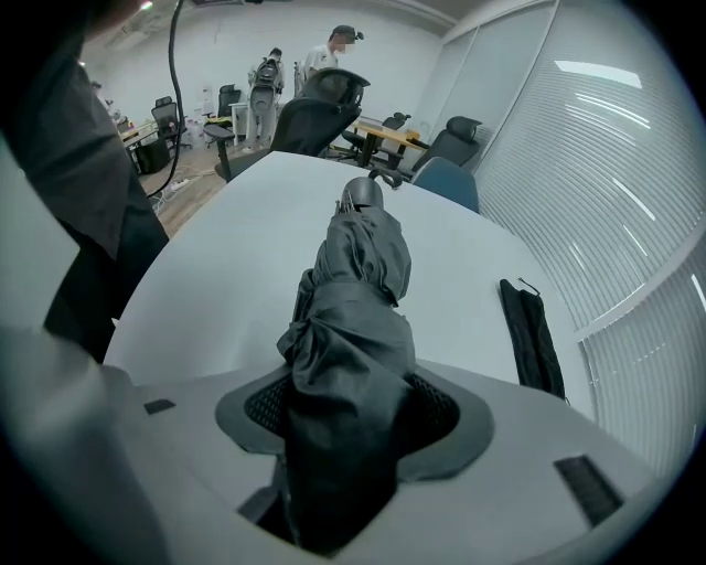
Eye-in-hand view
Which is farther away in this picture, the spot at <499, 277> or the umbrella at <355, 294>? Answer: Between the umbrella at <355, 294> and the spot at <499, 277>, the one that lies farther from the camera is the spot at <499, 277>.
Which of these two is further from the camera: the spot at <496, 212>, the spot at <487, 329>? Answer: Between the spot at <496, 212> and the spot at <487, 329>, the greater distance from the camera belongs to the spot at <496, 212>.
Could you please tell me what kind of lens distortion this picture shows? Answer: Strong fisheye distortion
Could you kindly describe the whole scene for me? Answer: A dark folded umbrella is in the middle of the view, over a white table with a narrow black fabric pouch lying on its right side. Office chairs, desks and a couple of people are in the background. Window blinds run along the right side of the room.
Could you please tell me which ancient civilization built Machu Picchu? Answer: Machu Picchu was built by the Inca civilization.
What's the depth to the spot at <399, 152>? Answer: In this image, the depth of the spot at <399, 152> is roughly 136.0 cm.
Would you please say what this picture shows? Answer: It shows a dark folded umbrella over a white table in an office, seen from a wrist or gripper camera.
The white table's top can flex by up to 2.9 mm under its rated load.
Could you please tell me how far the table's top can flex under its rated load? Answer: Up to 2.9 mm
